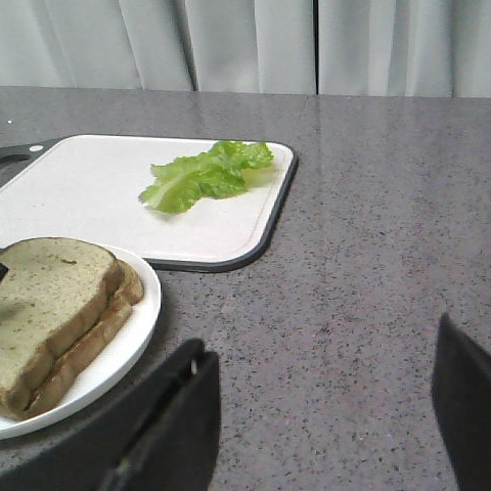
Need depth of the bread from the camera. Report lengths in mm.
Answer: 354 mm
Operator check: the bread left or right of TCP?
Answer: Left
